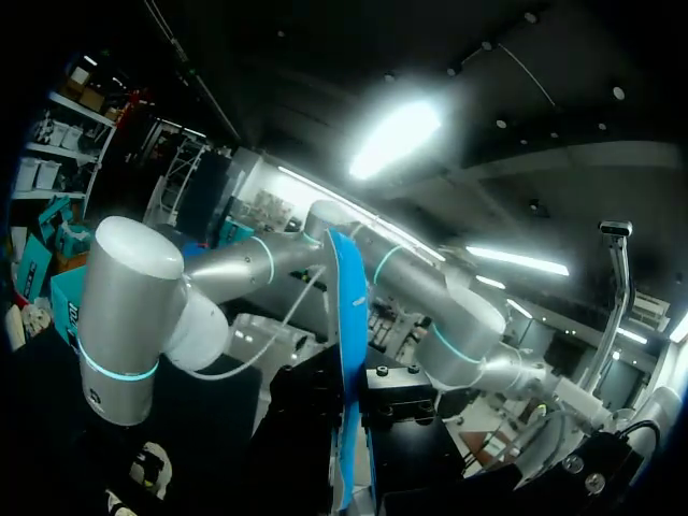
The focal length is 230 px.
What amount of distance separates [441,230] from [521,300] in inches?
128.25

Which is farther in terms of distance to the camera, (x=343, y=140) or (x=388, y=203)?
(x=388, y=203)

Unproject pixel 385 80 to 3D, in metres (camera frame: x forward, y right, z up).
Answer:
(2.007, 0.411, 2.186)

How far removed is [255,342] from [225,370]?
509mm

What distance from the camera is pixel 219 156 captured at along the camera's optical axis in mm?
1514

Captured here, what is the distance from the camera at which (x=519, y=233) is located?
3632mm

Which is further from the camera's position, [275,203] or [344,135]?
[275,203]

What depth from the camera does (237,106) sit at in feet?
12.004

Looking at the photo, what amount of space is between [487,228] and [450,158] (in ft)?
7.126

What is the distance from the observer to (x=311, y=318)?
158.5 centimetres

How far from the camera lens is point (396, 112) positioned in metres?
2.521

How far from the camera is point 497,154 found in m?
2.113

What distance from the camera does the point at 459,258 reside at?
5.640m

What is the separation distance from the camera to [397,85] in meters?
2.026

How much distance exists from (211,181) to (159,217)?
10.683 feet

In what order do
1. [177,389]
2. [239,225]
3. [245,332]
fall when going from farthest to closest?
[239,225]
[245,332]
[177,389]

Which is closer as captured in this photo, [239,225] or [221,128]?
[239,225]

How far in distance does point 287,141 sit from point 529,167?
4.966 metres

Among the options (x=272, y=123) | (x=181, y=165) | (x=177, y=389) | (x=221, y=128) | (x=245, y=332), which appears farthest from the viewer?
(x=221, y=128)

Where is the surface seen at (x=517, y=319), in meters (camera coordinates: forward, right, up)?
(4.941, 4.646, -1.532)

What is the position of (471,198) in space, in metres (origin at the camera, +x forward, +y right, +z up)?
(3.626, 2.215, 1.219)

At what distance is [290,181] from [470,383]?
583.7 cm

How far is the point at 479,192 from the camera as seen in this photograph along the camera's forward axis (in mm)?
3309
